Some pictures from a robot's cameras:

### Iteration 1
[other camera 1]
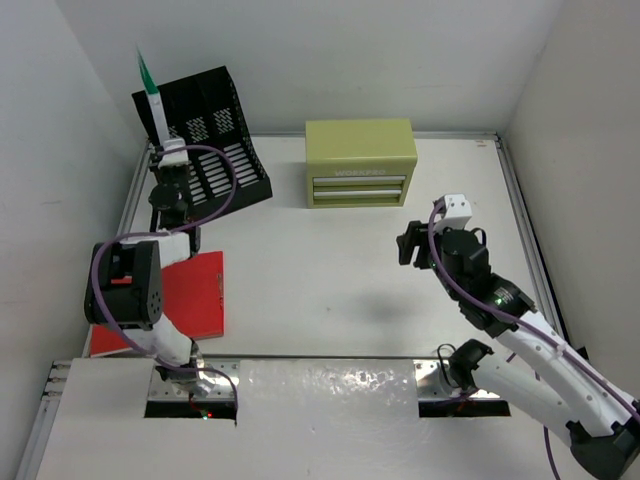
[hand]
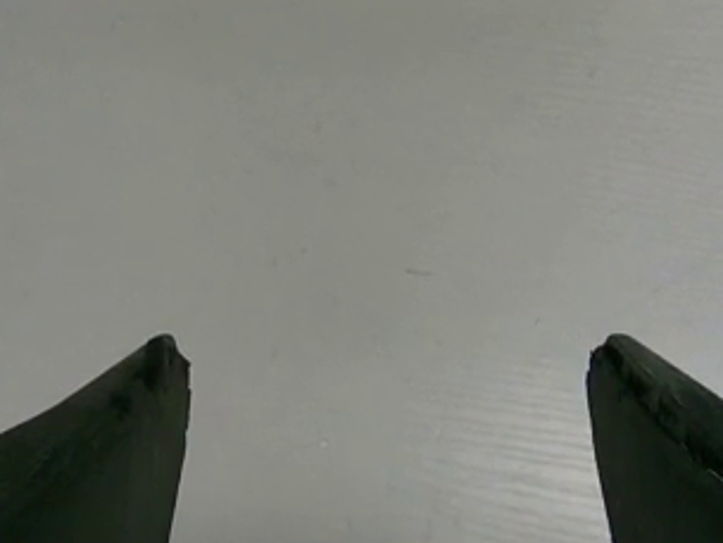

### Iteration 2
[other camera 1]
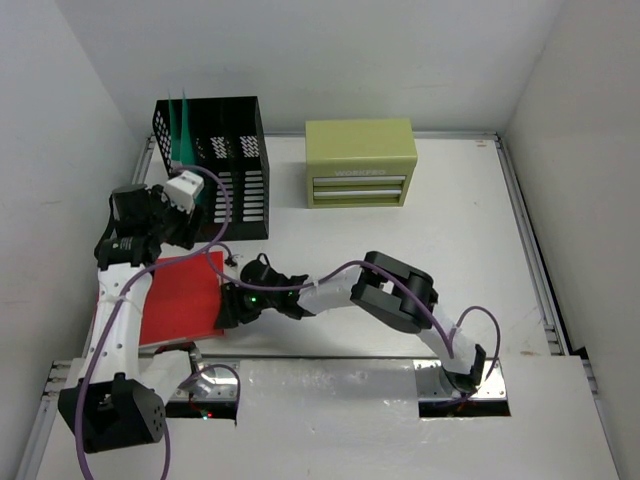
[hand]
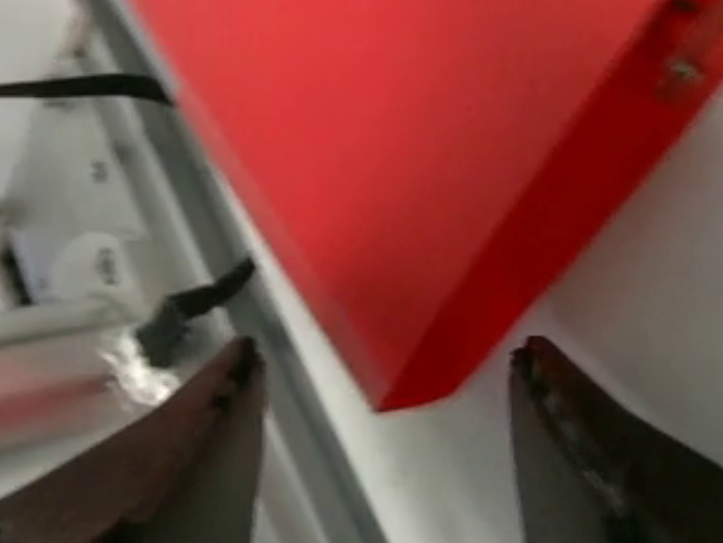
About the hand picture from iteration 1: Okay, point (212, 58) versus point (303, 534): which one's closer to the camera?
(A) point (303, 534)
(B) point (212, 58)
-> A
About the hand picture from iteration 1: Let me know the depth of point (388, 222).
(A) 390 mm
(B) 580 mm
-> A
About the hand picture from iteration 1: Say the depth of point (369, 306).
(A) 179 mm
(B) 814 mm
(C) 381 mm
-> C
